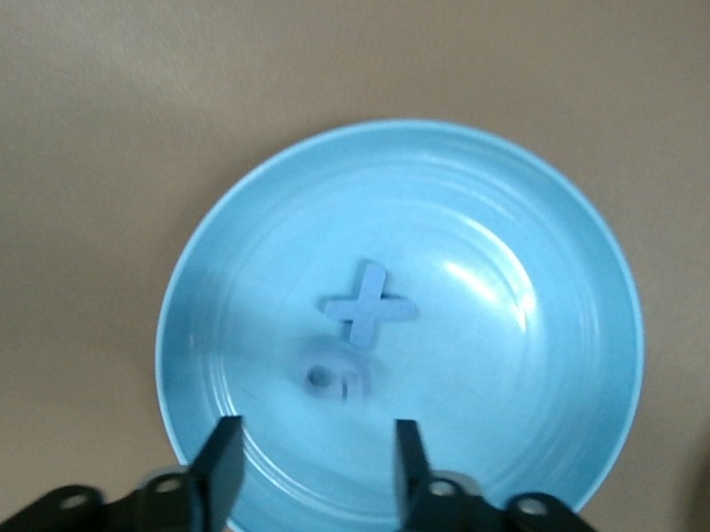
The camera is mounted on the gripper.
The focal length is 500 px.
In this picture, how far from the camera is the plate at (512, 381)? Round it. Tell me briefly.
9in or so.
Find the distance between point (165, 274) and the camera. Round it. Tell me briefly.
That's 9in.
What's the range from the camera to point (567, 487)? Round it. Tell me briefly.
8in from the camera.
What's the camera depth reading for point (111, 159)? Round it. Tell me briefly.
Point (111, 159) sits about 8in away.
